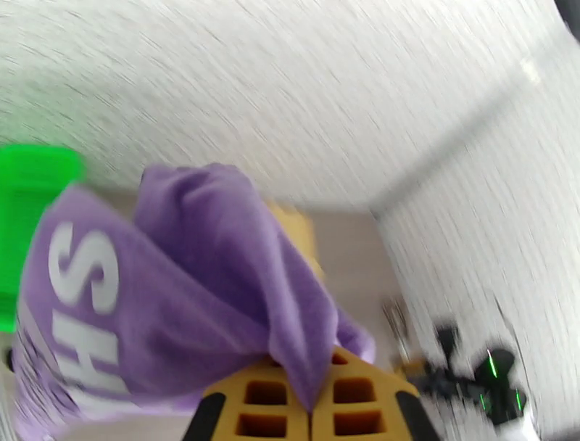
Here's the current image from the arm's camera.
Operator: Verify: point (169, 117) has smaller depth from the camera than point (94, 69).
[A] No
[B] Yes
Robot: A
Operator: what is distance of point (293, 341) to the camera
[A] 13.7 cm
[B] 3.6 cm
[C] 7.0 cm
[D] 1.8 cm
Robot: C
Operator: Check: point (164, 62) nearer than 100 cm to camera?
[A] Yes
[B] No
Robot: A
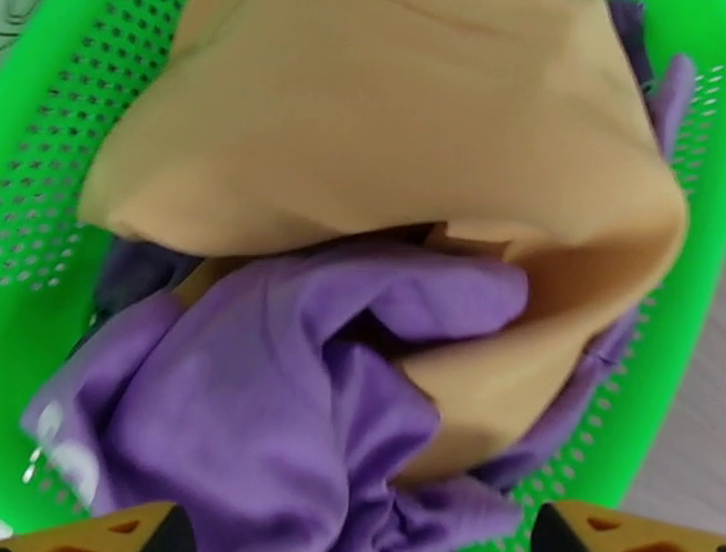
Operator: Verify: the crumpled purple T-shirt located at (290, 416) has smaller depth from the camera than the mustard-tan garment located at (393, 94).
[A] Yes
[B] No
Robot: A
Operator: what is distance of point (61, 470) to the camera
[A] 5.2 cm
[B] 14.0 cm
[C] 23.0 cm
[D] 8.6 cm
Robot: B
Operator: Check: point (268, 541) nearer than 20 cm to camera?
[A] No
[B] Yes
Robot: B
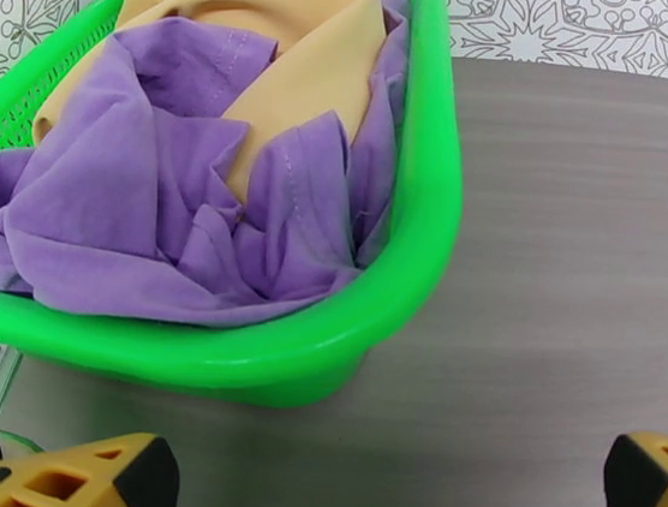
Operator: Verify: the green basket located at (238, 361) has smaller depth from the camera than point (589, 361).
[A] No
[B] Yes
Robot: B
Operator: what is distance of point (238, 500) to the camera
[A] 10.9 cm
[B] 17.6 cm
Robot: B
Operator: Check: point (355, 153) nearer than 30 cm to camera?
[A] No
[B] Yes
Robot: B
